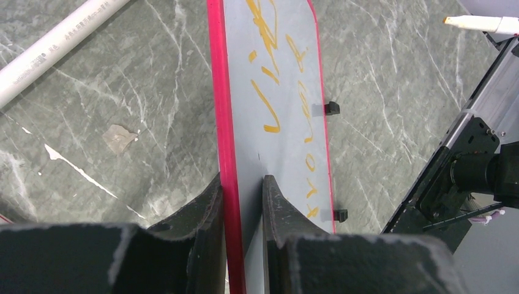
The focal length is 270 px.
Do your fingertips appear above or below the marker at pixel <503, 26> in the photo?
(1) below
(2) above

1

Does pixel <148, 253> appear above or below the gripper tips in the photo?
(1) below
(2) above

1

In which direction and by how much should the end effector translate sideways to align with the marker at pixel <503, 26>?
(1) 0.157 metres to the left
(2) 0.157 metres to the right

2

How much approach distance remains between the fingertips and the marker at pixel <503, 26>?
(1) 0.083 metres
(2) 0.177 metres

1

